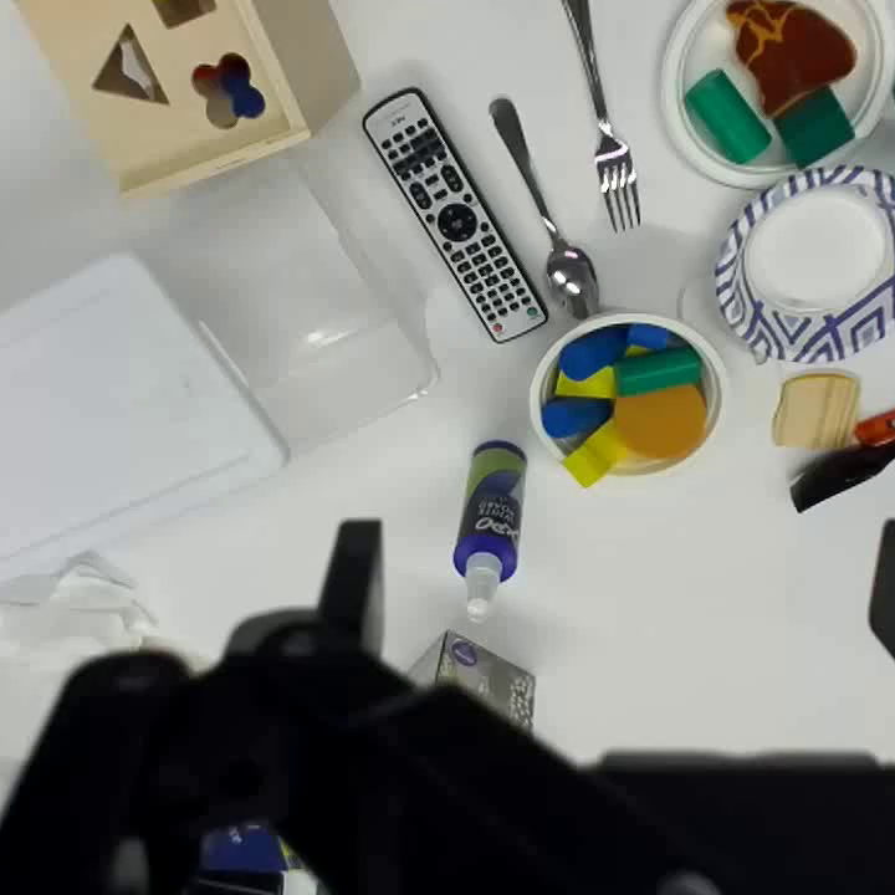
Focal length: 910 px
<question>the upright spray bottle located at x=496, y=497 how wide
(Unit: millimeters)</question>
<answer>Approx. 48 millimeters.</answer>
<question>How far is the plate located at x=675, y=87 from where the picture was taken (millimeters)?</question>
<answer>Approx. 624 millimeters.</answer>
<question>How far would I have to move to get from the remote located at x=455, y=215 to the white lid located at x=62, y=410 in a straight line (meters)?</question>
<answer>Approx. 0.314 meters.</answer>
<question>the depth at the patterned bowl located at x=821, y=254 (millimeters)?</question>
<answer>Approx. 686 millimeters.</answer>
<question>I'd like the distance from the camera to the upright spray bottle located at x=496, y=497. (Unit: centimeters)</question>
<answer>Approx. 73.5 centimeters.</answer>
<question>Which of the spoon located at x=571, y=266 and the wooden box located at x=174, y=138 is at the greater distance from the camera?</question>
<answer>The spoon.</answer>
